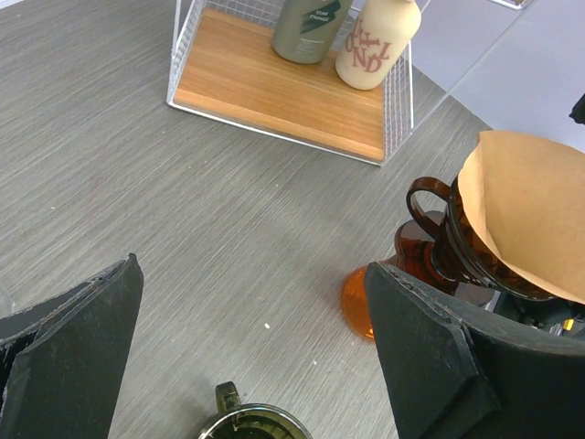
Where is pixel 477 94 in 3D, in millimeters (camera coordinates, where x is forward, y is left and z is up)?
(698, -315, 214)

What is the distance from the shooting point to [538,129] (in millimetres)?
681

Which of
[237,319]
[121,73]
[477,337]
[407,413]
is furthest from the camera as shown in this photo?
[121,73]

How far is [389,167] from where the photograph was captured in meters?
0.569

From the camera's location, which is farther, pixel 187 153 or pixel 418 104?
pixel 418 104

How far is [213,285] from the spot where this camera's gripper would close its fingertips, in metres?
0.278

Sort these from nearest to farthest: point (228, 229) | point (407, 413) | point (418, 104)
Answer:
point (407, 413), point (228, 229), point (418, 104)

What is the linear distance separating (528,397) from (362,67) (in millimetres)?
556

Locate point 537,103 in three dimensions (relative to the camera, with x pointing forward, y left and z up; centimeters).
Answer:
(65.8, -39.1, 18.5)

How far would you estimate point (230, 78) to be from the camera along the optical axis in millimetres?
529

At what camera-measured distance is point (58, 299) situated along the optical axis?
0.099 m

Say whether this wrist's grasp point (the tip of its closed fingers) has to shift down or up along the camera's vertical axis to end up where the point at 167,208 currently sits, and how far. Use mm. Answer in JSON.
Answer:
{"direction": "up", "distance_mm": 30}

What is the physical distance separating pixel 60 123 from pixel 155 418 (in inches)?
13.19

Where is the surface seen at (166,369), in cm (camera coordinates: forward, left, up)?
(36.2, 11.9, -14.2)

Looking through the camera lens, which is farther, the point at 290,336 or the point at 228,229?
the point at 228,229

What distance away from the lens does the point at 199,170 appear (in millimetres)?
467

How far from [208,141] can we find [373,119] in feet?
0.802

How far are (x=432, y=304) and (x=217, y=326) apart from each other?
0.328 m

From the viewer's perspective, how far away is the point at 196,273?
412mm

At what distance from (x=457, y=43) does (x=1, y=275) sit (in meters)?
0.719

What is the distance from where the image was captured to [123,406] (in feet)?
1.107

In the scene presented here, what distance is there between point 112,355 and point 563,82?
0.728 meters

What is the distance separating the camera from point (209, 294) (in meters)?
0.407

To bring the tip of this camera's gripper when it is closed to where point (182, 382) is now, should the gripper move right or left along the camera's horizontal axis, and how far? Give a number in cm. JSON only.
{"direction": "left", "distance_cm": 8.9}

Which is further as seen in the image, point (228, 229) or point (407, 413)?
point (228, 229)

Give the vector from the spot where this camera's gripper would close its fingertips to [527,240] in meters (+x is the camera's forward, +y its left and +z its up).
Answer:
(0.126, -0.171, 0.005)

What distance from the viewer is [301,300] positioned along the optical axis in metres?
0.438
